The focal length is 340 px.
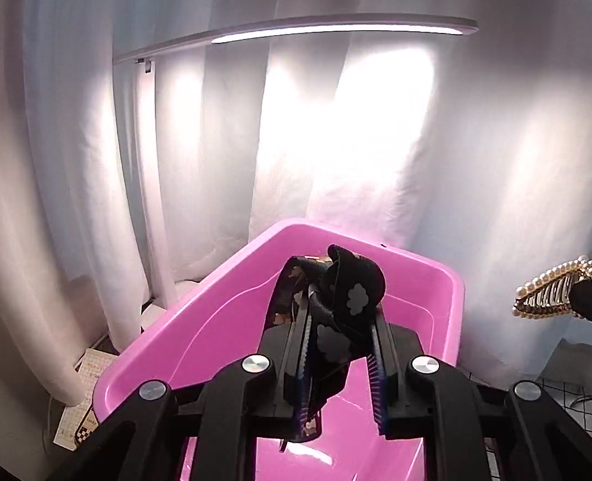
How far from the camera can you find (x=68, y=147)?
28.8cm

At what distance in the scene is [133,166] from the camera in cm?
38.8

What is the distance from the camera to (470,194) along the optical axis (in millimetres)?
390

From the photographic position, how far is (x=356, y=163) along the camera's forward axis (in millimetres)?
382

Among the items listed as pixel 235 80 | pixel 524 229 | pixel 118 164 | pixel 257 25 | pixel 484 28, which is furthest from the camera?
pixel 235 80

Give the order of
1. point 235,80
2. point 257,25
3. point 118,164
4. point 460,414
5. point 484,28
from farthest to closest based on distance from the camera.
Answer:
point 235,80
point 118,164
point 484,28
point 257,25
point 460,414

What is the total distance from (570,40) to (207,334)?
1.662ft

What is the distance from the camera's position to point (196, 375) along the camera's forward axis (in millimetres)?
347

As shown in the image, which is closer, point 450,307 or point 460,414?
point 460,414

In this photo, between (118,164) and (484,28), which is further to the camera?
(118,164)

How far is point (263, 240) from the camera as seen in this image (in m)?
0.41

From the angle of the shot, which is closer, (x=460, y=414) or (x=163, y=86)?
(x=460, y=414)

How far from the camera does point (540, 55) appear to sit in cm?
25.2

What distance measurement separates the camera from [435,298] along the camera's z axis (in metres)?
0.39

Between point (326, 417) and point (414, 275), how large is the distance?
0.724 feet

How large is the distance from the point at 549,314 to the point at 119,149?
45.9 cm

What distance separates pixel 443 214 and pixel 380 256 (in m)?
0.11

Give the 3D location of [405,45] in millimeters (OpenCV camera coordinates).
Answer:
(106, -196, 285)

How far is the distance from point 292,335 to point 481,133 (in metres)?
0.37

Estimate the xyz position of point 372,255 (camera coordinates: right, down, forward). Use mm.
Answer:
(97, 19, 422)

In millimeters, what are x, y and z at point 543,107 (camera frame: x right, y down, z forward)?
(268, -143, 272)

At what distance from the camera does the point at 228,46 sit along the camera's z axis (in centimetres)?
40.6

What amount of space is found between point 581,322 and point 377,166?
408 mm
